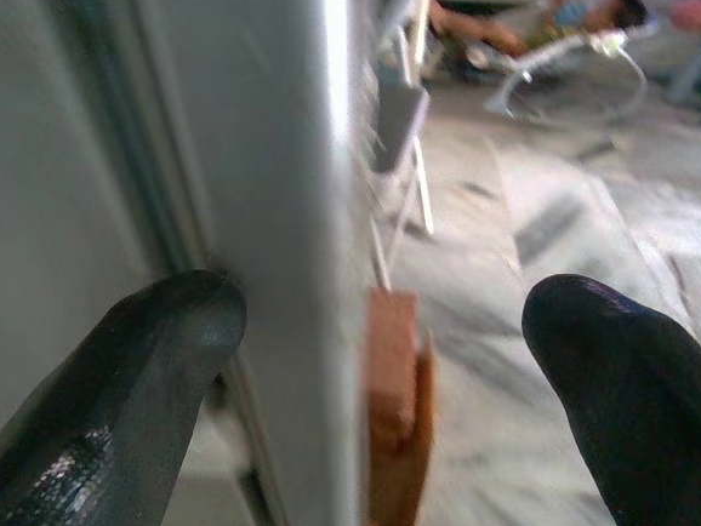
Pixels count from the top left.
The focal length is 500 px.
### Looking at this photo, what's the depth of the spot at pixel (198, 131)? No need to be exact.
8 cm

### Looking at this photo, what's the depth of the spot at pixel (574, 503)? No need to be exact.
78 cm

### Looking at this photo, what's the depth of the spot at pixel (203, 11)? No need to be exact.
7 cm

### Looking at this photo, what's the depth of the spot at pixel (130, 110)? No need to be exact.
8 cm

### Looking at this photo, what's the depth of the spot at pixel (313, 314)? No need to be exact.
10 cm

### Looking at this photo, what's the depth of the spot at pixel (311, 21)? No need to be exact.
7 cm

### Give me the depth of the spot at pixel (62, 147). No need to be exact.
8 cm

